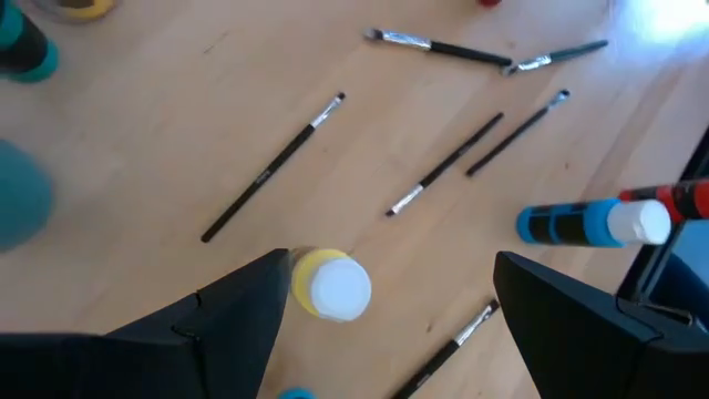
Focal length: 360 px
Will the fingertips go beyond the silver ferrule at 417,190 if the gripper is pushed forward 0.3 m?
Yes
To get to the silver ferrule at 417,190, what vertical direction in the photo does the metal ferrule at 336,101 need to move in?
Down
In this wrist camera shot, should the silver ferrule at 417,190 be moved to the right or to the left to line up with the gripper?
Left
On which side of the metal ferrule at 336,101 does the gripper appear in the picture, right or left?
Right
